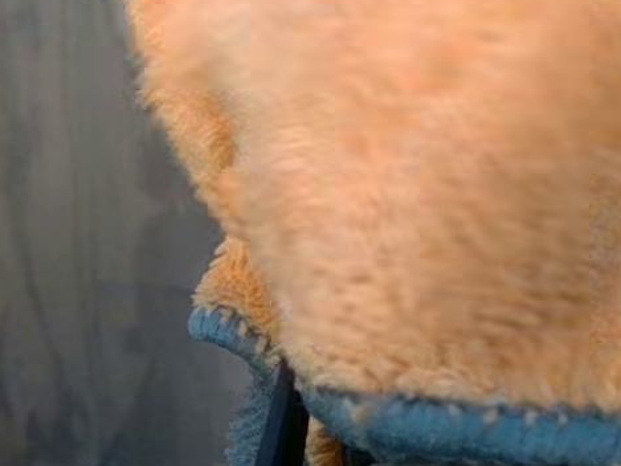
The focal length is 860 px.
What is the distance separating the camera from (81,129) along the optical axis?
0.45 m

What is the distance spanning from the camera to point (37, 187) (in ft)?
1.50

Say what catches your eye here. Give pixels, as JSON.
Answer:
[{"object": "cloth", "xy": [534, 126]}]

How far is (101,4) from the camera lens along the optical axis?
42.2 centimetres

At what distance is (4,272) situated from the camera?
476 millimetres

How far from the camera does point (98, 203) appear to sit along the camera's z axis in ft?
1.50

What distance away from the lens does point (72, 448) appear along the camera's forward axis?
512 mm
